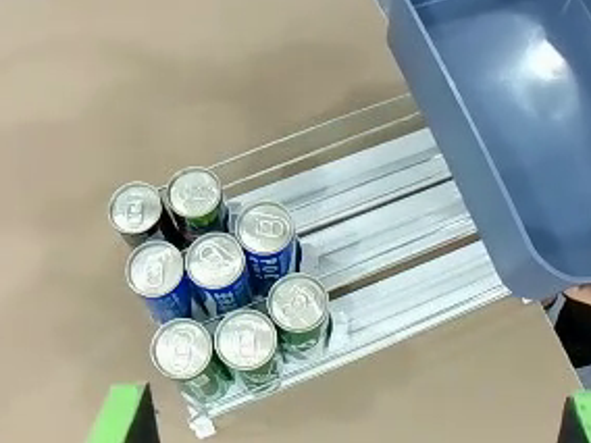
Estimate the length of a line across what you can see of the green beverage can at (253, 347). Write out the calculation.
Real size ≈ 5.0 cm
Edge pixels: (231, 370), (274, 328)
Size in pixels = sqrt((274 - 231)^2 + (370 - 328)^2) = 60 px
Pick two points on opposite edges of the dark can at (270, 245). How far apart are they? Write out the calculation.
Real size ≈ 4.5 cm
Edge pixels: (246, 253), (295, 238)
Size in pixels = sqrt((295 - 246)^2 + (253 - 238)^2) = 51 px
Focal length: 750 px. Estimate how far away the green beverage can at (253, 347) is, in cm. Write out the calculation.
Distance = focal length * real size / size in pixels = 750 * 5.0 / 60 = 62.5 cm
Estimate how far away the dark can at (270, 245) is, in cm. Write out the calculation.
Distance = focal length * real size / size in pixels = 750 * 4.5 / 51 = 66.2 cm
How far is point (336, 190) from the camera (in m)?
0.811
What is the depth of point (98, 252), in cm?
78.5
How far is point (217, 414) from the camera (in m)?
0.711
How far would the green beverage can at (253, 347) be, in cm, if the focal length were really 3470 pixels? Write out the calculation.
Distance = focal length * real size / size in pixels = 3470 * 5.0 / 60 = 289.2 cm
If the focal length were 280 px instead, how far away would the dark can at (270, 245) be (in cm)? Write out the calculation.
Distance = focal length * real size / size in pixels = 280 * 4.5 / 51 = 24.7 cm
